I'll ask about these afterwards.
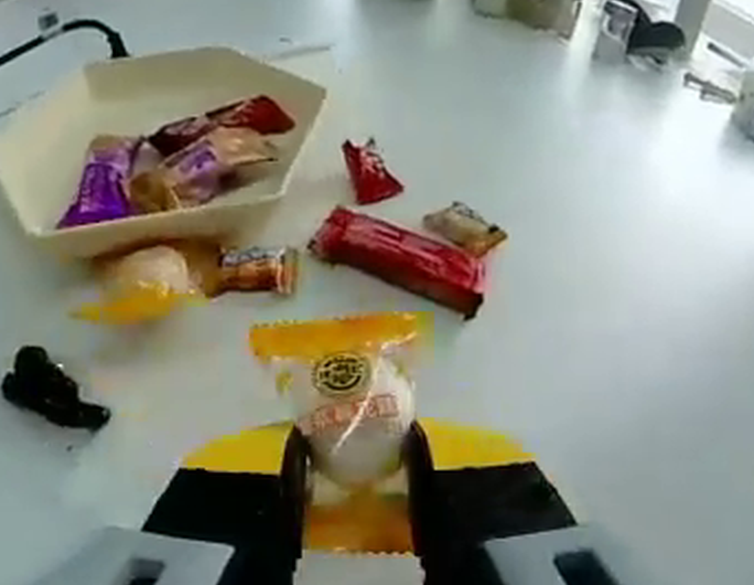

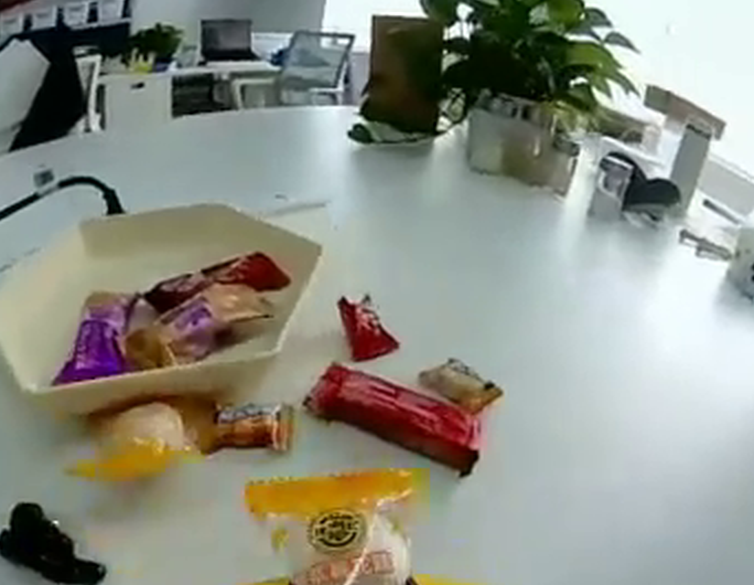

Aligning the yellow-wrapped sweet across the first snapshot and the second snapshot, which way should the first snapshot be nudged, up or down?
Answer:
down
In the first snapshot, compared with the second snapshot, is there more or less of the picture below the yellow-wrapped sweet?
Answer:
more
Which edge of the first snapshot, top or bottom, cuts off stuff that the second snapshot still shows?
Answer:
top
